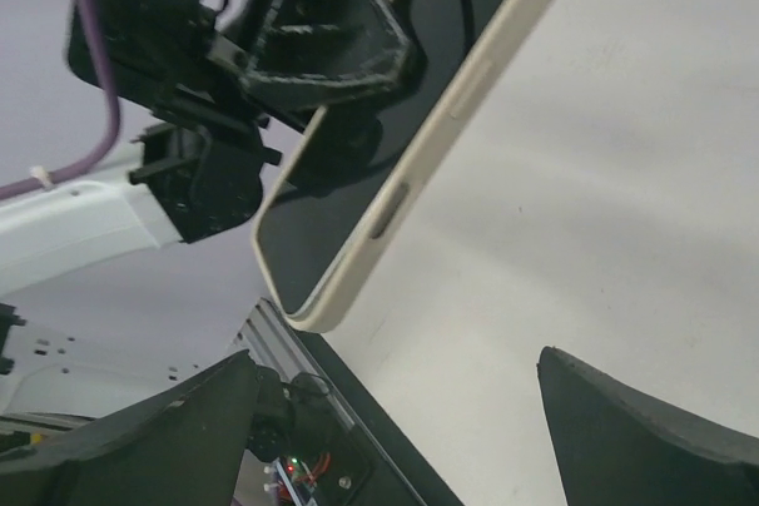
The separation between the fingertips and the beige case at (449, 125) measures 7 cm.
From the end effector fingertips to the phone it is 7 cm.
